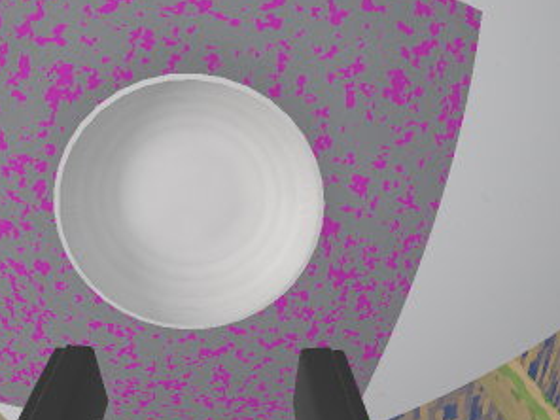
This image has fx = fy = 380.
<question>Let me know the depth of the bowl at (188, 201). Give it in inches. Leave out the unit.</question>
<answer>8.5</answer>
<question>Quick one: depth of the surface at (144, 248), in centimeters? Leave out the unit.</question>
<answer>21.9</answer>
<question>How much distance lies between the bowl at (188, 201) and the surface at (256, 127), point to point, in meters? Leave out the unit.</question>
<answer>0.059</answer>
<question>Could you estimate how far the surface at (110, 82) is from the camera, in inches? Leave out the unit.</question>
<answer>7.4</answer>
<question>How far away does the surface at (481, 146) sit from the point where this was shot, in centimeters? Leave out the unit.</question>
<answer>24.3</answer>
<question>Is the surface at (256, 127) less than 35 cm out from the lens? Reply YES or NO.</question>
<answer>YES</answer>
